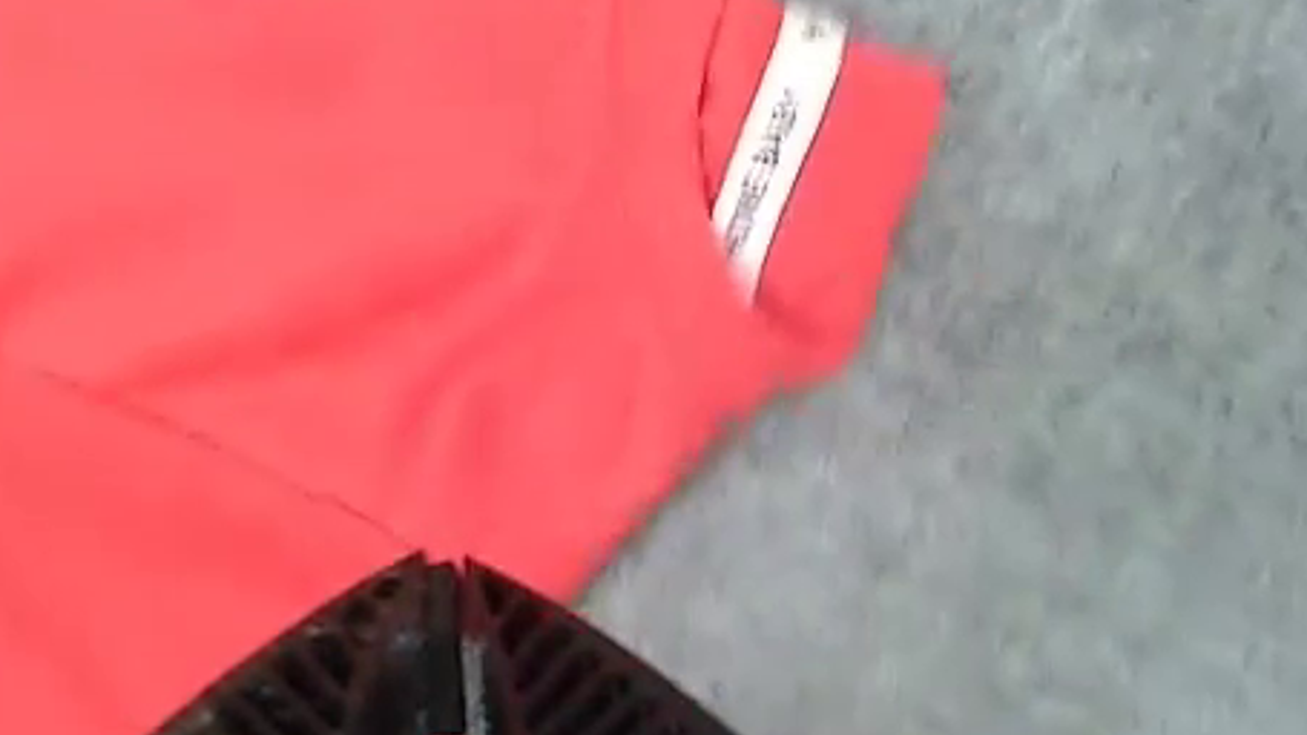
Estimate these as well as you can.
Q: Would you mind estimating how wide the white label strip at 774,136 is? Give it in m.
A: About 0.013 meters
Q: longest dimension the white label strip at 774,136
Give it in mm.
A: About 46 millimeters
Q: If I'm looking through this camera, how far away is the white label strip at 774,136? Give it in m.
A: About 0.231 meters
